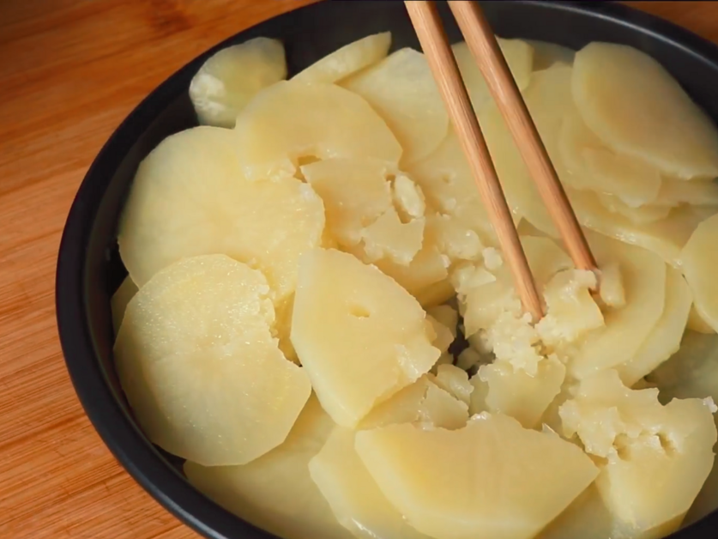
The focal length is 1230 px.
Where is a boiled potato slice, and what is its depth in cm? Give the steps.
Location: (208, 362)
Endpoints: (171, 265), (246, 462)
Size in the image = sqrt((246 - 171)**2 + (462 - 265)**2) = 211 px
Physical size ~ 5.8 cm
Distance from the camera = focal length * physical size / size in the image = 1230 * 5.8 / 211 = 33.8 cm
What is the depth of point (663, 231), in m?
0.37
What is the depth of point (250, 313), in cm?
34.4
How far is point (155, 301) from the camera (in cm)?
34.8
